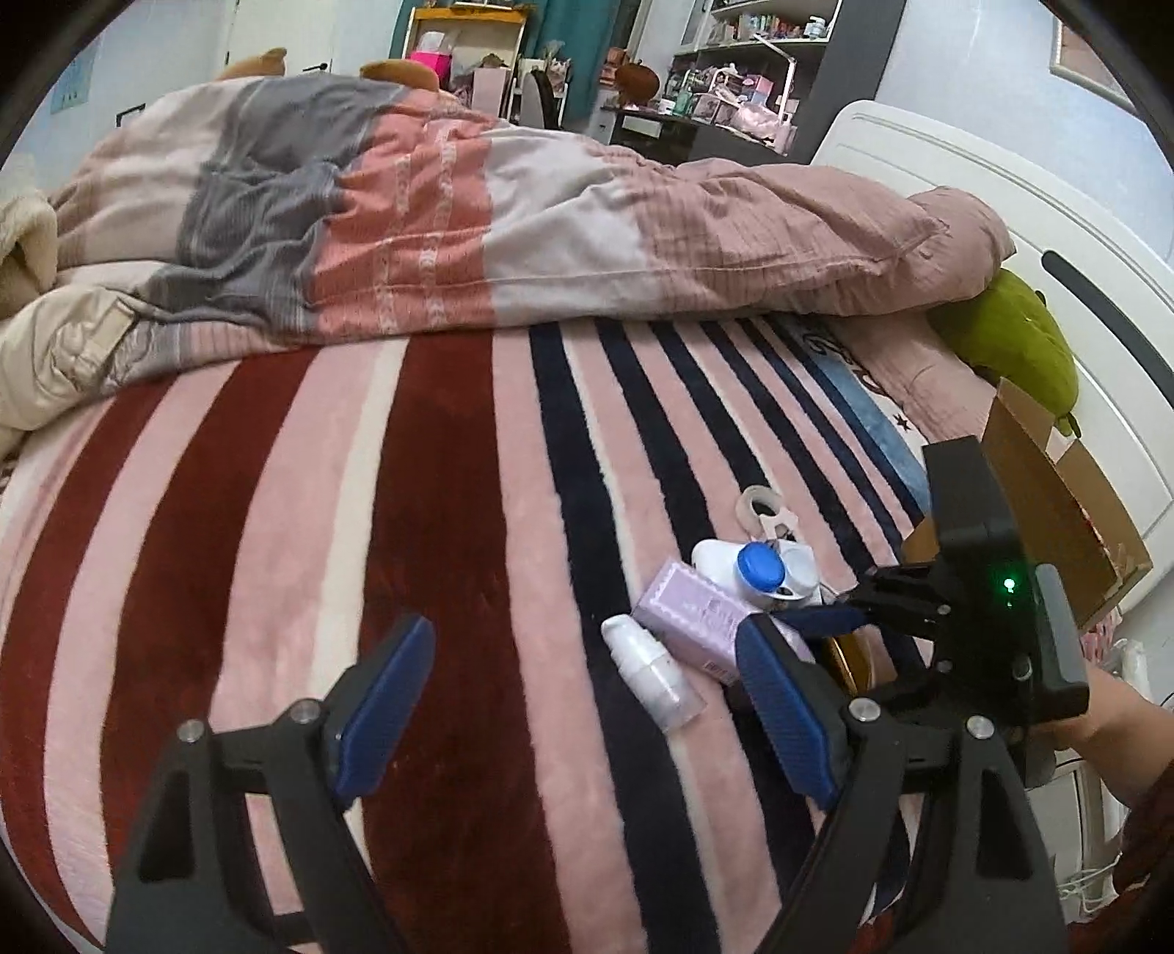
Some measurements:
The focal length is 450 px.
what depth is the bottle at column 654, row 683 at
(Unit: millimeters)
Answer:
188 millimeters
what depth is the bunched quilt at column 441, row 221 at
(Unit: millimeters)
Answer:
324 millimeters
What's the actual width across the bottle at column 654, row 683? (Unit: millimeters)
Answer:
24 millimeters
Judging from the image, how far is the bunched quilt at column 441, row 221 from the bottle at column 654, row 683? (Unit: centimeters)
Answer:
38.4 centimeters
